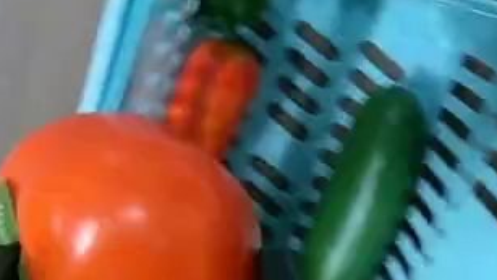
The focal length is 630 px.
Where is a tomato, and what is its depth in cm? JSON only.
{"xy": [127, 264], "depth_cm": 13.5}
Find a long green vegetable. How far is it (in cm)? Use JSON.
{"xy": [363, 195], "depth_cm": 35.3}
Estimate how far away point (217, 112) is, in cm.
35.7
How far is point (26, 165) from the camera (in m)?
0.156
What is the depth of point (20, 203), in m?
0.149
